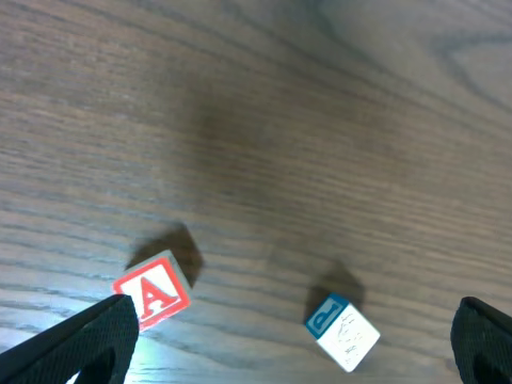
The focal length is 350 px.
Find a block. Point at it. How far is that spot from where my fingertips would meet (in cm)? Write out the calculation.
Where the fingertips would meet: at (287, 314), depth ≈ 9.5 cm
Block: at (337, 324), depth ≈ 20.9 cm
Forward = object depth - fingertip depth = 20.9 - 9.5 = 11.4 cm
Right of the fingertips ≈ 2.9 cm
Down from the fingertips ≈ 4.6 cm
Total distance = sqrt(forward^2 + right^2 + down^2) = sqrt(11.4^2 + 2.9^2 + 4.6^2) = 12.6 cm
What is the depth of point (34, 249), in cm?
19.1
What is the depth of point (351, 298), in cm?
24.4
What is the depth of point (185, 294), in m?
0.18
